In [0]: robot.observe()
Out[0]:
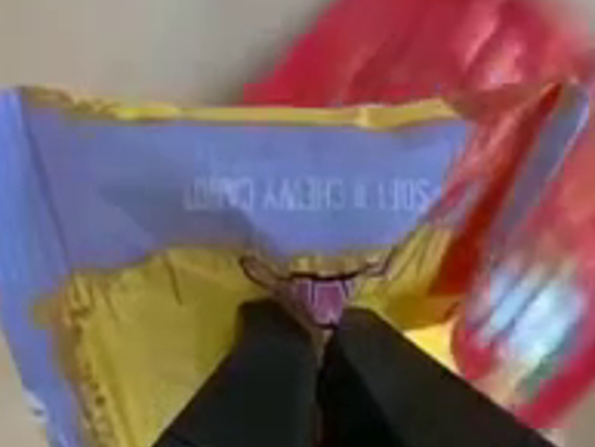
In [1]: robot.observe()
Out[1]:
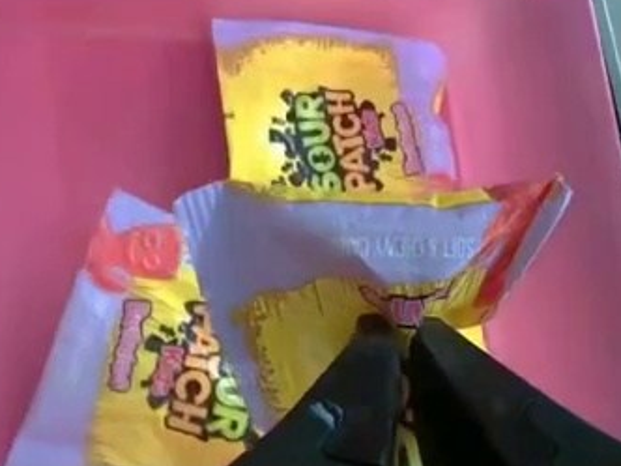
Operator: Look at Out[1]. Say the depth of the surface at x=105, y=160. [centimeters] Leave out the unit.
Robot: 19.1
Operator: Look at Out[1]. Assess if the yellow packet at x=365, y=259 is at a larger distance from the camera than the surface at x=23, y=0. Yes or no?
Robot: no
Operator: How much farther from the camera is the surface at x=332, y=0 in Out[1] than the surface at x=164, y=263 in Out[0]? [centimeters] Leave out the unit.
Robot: 9.4
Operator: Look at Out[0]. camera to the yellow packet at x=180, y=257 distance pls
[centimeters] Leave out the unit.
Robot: 10.5
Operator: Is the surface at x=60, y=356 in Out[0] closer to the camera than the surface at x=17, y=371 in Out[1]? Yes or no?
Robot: yes
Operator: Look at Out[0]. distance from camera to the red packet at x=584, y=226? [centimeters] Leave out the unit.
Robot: 18.6
